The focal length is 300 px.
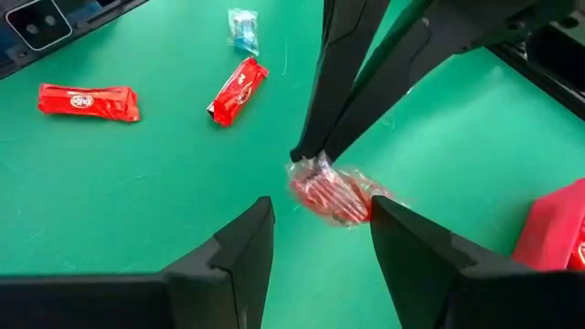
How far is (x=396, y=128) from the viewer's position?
1.160 ft

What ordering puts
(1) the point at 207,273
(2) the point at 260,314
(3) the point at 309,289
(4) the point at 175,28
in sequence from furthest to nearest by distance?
(4) the point at 175,28
(3) the point at 309,289
(2) the point at 260,314
(1) the point at 207,273

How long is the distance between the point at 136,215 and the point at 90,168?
0.063 m

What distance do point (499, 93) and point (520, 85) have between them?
0.151 feet

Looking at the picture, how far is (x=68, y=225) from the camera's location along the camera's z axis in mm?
252

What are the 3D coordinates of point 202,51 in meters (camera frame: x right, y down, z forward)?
(-0.103, -0.131, 0.342)

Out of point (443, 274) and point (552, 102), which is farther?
point (552, 102)

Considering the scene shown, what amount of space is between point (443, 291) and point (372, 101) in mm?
52

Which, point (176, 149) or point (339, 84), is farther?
point (176, 149)

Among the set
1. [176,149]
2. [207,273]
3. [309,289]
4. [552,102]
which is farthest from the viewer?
[552,102]

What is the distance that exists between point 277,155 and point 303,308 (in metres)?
0.147

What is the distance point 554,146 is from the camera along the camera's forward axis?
390 millimetres

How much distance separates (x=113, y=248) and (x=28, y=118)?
15.2 centimetres

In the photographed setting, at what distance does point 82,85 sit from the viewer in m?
0.299

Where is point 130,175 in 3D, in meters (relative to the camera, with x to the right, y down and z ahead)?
(-0.151, 0.010, 0.276)

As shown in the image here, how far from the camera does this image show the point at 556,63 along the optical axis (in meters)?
0.120

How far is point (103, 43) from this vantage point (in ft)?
1.055

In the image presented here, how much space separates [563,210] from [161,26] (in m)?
0.474

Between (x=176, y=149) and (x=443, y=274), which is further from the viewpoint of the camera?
(x=176, y=149)

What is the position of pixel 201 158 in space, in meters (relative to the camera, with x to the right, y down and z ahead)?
(-0.089, -0.006, 0.295)

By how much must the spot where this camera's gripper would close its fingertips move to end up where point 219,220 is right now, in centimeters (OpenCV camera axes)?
(-7.7, 3.4, 16.7)

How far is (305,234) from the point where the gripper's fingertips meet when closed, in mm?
184

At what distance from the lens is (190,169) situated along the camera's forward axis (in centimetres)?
28.9

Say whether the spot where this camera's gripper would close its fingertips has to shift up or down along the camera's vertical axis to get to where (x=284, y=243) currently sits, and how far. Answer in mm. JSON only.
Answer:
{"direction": "down", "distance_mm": 56}

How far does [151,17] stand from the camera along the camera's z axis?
1.135 feet

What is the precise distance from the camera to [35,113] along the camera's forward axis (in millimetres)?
281

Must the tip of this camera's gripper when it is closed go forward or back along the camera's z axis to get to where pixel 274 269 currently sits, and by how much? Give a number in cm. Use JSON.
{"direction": "forward", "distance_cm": 16.1}
